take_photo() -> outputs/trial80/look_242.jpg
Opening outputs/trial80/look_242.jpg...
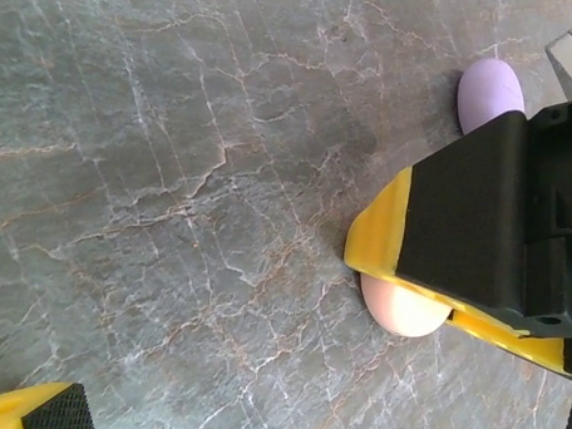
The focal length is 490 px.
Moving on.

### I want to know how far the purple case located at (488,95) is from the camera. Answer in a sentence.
From the viewpoint of this photo, the purple case located at (488,95) is 229 millimetres away.

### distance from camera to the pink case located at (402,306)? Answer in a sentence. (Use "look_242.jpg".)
The pink case located at (402,306) is at a depth of 177 millimetres.

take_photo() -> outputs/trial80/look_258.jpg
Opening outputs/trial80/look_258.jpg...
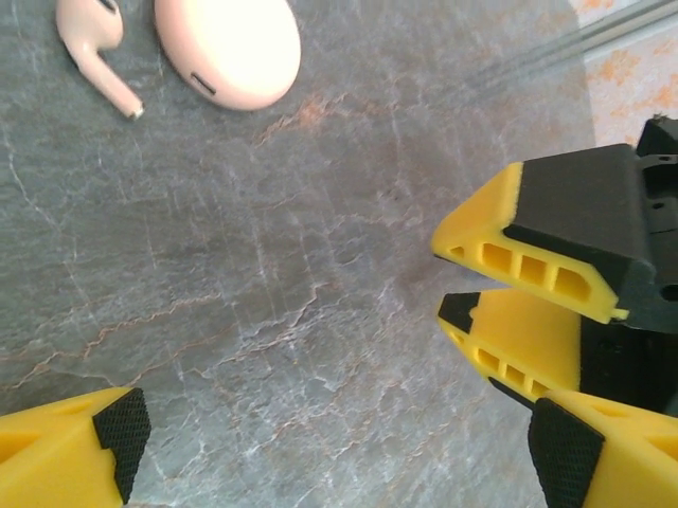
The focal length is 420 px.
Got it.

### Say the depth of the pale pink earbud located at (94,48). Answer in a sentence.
The distance between the lens and the pale pink earbud located at (94,48) is 109 millimetres.

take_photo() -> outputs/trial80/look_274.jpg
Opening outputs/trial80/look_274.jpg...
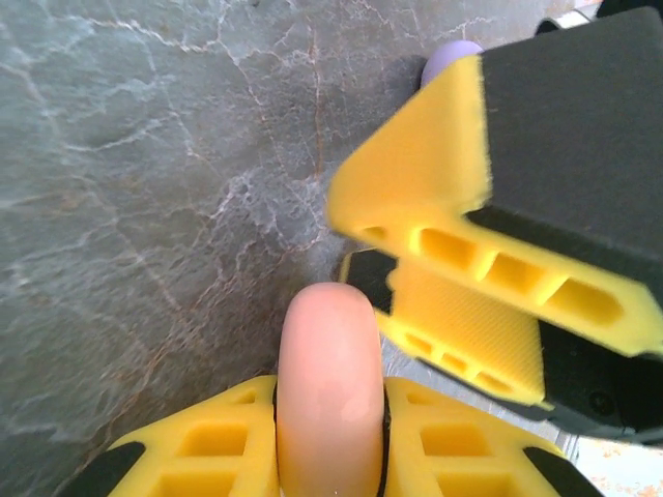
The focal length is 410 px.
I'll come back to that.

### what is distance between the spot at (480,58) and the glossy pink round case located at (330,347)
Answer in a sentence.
The real-world distance between the spot at (480,58) and the glossy pink round case located at (330,347) is approximately 59 millimetres.

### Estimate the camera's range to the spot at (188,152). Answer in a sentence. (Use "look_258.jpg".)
In camera coordinates, the spot at (188,152) has a depth of 132 millimetres.

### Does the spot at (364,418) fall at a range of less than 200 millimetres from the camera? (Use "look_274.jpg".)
yes

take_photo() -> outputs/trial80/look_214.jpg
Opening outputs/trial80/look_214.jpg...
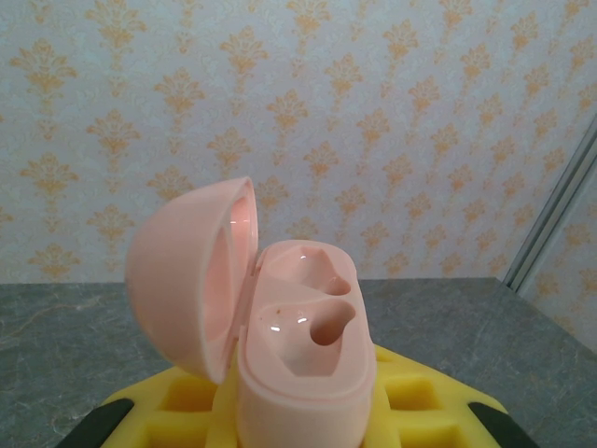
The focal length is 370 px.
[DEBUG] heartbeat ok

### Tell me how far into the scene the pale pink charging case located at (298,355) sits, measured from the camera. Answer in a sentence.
The distance between the camera and the pale pink charging case located at (298,355) comes out to 63 millimetres.

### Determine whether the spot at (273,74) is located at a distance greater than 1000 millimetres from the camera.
no

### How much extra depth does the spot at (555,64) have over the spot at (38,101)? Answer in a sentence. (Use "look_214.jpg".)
Compared with the spot at (38,101), the spot at (555,64) is farther from the lens by 206 millimetres.

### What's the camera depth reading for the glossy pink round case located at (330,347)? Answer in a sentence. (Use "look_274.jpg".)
The distance between the camera and the glossy pink round case located at (330,347) comes out to 72 millimetres.

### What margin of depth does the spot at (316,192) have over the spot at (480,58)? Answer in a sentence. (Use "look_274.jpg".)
The spot at (316,192) is farther from the camera than the spot at (480,58) by 43 millimetres.

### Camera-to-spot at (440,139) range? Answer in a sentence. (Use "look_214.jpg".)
From where the picture was taken, the spot at (440,139) is about 614 millimetres away.

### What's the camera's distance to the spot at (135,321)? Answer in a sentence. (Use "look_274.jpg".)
Looking through the camera, the spot at (135,321) is about 77 millimetres away.

